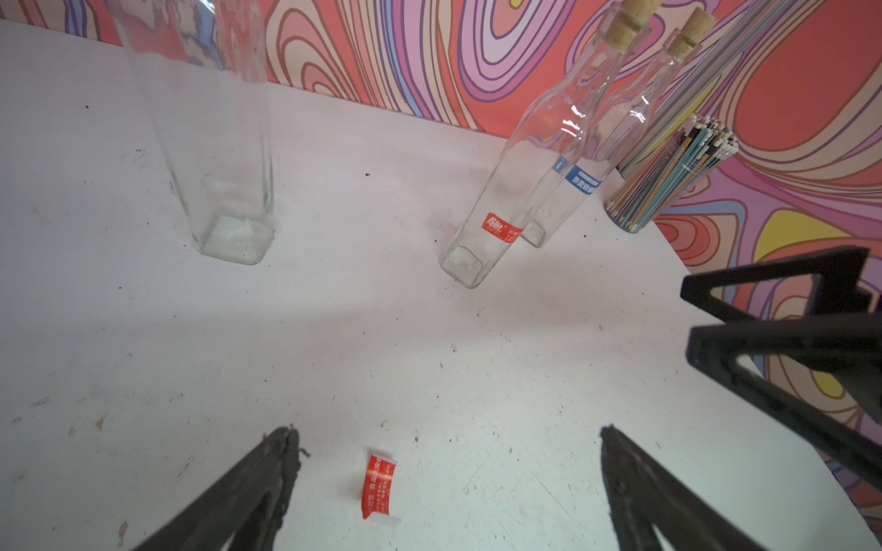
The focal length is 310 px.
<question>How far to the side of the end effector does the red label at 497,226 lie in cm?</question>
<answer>5.2 cm to the right</answer>
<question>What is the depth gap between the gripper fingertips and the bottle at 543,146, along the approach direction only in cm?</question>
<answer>about 19.3 cm</answer>
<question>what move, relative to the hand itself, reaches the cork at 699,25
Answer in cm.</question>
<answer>22.5 cm to the right / 14.6 cm up / 26.9 cm forward</answer>
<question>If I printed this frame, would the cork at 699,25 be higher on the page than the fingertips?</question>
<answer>yes</answer>
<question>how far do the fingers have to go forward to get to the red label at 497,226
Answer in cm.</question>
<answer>about 21.5 cm</answer>
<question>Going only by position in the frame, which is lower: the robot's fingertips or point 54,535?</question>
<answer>point 54,535</answer>
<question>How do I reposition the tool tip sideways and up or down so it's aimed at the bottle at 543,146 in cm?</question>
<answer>7.9 cm to the right / 6.1 cm up</answer>
